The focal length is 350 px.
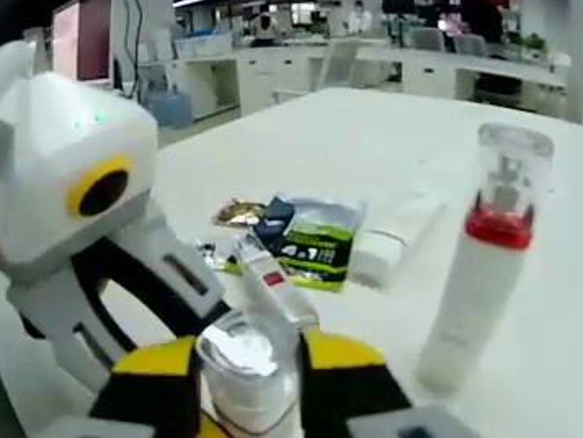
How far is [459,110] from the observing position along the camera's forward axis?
829 mm

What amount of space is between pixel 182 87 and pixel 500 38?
12.341 feet

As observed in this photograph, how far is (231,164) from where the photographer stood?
56.1cm

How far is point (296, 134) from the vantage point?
684 mm

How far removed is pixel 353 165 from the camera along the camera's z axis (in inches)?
20.88

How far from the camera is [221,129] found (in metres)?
0.750

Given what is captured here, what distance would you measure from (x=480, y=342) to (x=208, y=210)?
0.351 m

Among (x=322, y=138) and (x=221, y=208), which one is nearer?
(x=221, y=208)

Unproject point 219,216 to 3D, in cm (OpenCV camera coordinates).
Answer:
(-8.7, -0.3, 41.2)

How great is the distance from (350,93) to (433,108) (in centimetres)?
30.3

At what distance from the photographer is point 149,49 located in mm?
3704

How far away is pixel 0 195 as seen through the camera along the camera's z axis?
0.262 feet

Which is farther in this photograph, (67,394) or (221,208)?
(221,208)

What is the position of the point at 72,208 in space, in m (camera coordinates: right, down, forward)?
(-0.070, -0.002, 0.095)

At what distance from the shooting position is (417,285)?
11.49 inches

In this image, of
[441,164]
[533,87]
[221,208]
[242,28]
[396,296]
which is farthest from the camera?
[242,28]

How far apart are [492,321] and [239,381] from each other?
14.1cm

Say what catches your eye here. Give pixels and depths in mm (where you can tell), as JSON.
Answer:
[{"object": "green sachet", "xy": [317, 236], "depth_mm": 362}, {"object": "red band", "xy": [500, 226]}, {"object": "red label", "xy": [268, 278], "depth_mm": 268}, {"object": "white tube", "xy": [394, 237], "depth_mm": 307}]
